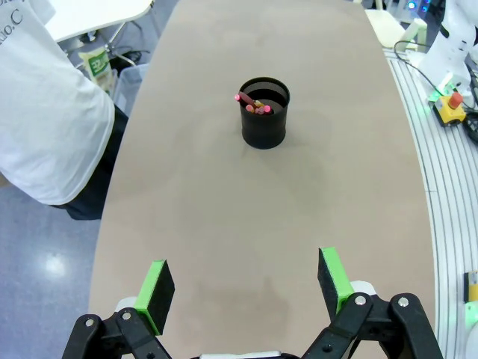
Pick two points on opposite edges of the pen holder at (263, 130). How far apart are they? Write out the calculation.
Actual span ≈ 12.5 cm
Opposite edges: (264, 77), (264, 148)
Span in pixels = 148 - 77 = 71 px
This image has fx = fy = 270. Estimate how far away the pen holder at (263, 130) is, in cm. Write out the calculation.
Distance from the camera = focal length × actual span / span in pixels = 270 × 12.5 / 71 = 47.5 cm
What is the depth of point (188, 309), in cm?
38.7
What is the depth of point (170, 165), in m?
0.49
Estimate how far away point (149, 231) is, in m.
0.44
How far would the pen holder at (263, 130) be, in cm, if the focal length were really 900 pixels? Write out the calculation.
Distance from the camera = focal length × actual span / span in pixels = 900 × 12.5 / 71 = 158.5 cm
